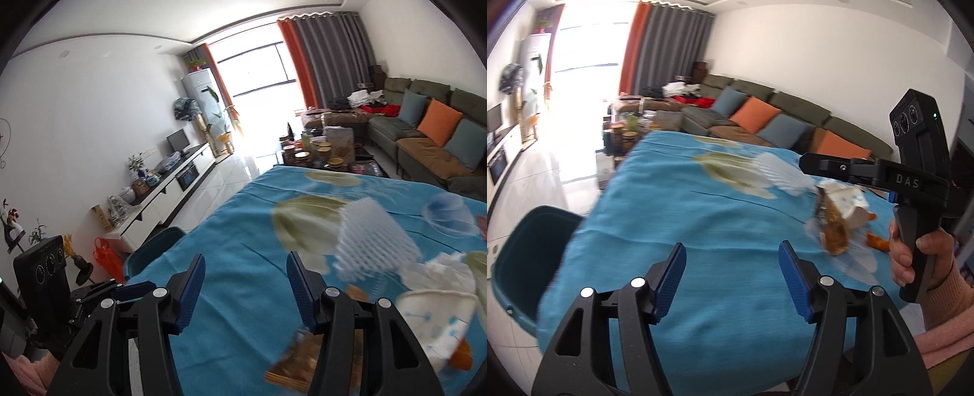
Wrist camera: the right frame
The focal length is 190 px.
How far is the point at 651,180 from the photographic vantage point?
0.813 feet

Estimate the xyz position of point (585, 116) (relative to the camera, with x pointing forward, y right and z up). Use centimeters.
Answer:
(234.6, -262.4, 144.5)

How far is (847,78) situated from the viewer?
135.9 centimetres

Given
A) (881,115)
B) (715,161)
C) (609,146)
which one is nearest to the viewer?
(715,161)

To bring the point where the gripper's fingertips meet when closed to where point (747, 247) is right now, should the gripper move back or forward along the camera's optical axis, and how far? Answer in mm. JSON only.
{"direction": "forward", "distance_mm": 68}

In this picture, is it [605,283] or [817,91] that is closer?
[605,283]

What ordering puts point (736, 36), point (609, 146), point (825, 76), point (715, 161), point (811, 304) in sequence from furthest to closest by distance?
point (736, 36) → point (825, 76) → point (609, 146) → point (715, 161) → point (811, 304)

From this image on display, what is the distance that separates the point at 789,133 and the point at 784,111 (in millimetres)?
383

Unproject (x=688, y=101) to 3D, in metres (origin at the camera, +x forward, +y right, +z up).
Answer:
(2.305, -0.596, 1.316)

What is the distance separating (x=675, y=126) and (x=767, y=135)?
0.960 m

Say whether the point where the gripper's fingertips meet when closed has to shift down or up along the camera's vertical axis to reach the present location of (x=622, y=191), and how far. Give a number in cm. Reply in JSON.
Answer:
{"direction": "up", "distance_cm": 4.2}

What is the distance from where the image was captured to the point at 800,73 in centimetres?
172.6

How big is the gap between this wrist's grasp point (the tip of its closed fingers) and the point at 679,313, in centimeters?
6.9

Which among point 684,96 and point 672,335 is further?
point 684,96

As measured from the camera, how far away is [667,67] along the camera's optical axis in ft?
9.014

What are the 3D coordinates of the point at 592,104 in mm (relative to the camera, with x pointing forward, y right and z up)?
(2542, -2700, 1794)

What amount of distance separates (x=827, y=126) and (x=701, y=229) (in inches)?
69.40

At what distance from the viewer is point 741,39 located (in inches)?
87.41

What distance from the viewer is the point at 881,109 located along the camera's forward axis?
3.924 feet

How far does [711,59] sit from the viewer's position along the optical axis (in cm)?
282.3

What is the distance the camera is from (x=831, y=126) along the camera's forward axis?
4.920 ft

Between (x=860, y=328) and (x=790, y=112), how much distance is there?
2020 mm

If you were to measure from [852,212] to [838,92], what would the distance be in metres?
1.868

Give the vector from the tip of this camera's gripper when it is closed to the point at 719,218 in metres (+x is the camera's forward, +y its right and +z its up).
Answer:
(0.094, -0.015, 0.009)

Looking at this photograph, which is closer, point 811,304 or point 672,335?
point 811,304

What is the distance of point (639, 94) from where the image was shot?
261.2 cm

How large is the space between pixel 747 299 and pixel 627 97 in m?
2.891
